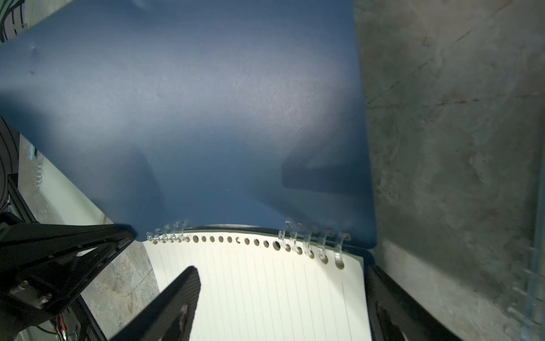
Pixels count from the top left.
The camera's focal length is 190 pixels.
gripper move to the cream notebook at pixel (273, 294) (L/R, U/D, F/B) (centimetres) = left 0.2, down 5.4 and forward 2.6
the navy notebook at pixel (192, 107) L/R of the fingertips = left
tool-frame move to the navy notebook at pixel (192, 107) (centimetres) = left 4.9, up 6.8 and forward 5.1
